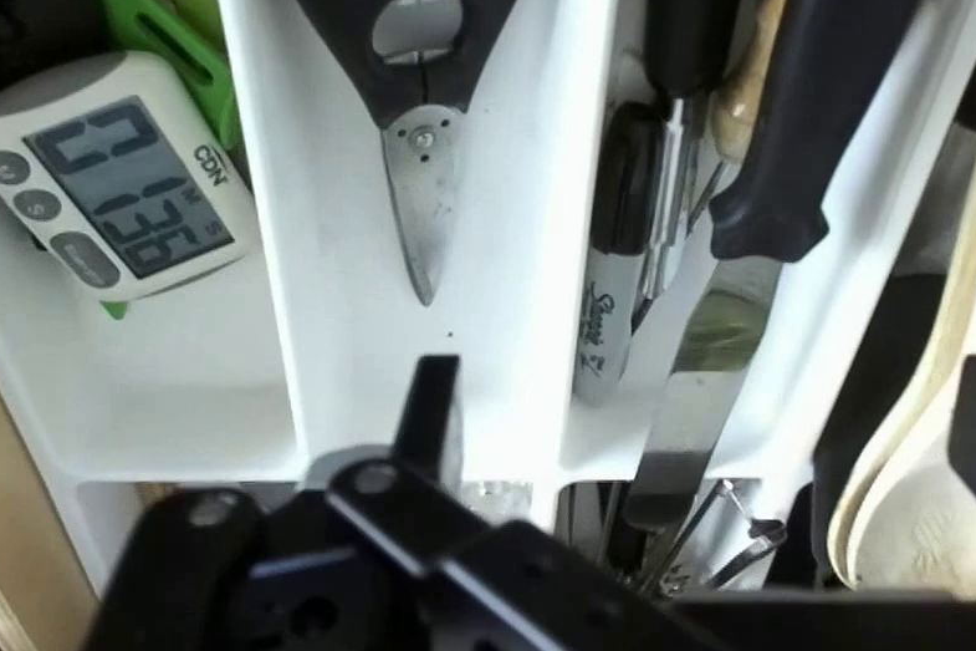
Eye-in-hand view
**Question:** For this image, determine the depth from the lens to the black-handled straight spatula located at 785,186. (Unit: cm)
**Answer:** 24.2 centimetres

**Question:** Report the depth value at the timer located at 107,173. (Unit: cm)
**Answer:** 26.7 centimetres

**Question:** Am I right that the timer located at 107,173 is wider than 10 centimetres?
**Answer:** no

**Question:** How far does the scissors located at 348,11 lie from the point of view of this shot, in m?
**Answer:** 0.233 metres

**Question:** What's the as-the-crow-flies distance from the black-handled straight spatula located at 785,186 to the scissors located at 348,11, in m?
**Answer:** 0.122 metres

